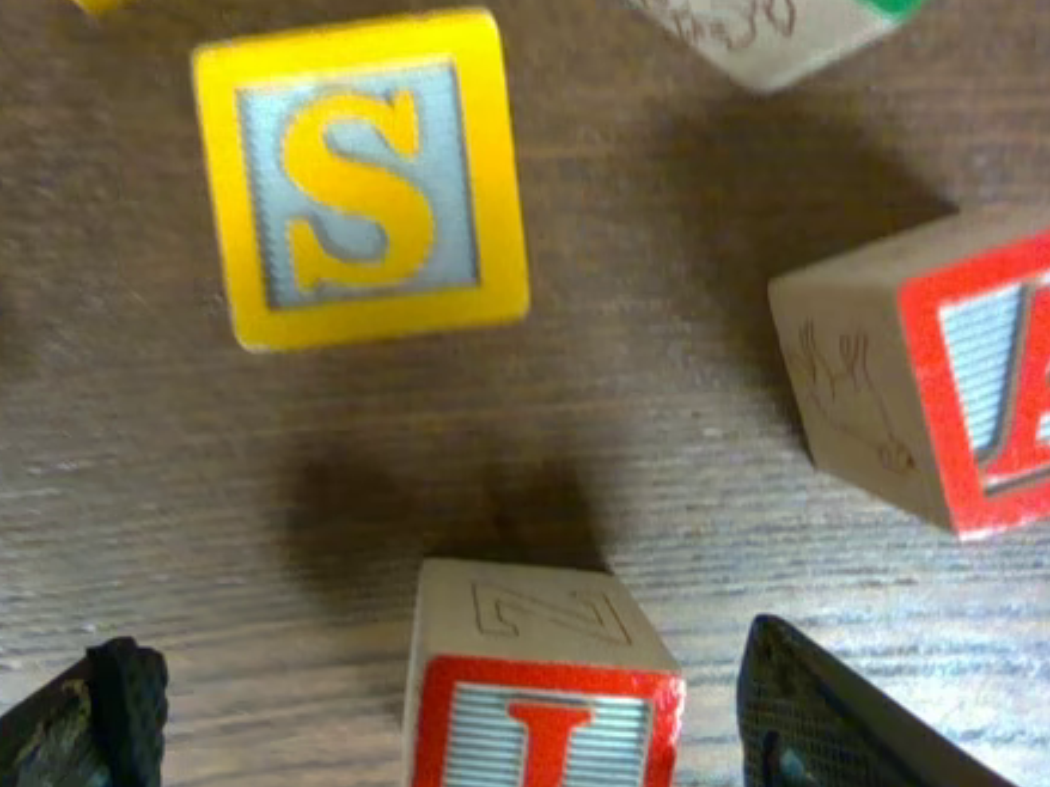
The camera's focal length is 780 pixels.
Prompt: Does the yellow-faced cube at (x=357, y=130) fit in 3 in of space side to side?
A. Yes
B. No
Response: A

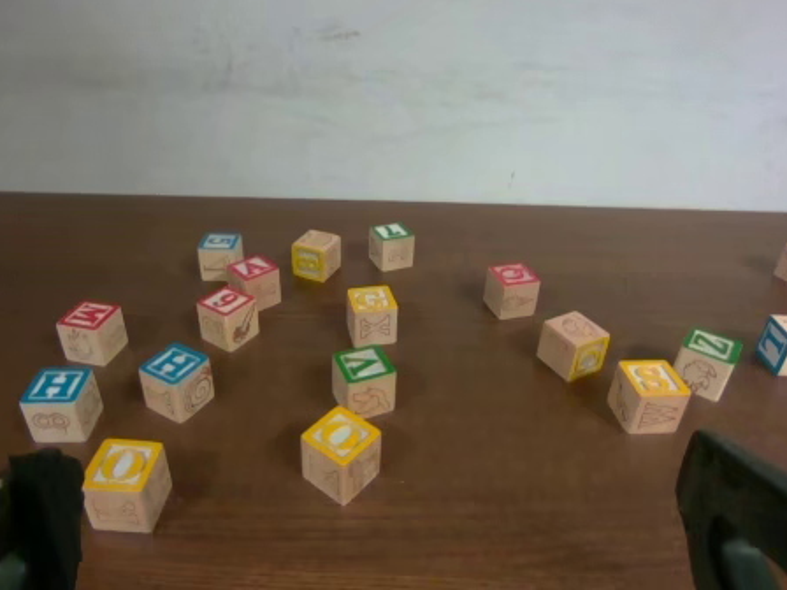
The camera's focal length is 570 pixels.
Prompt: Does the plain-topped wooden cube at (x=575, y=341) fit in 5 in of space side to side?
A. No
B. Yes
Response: B

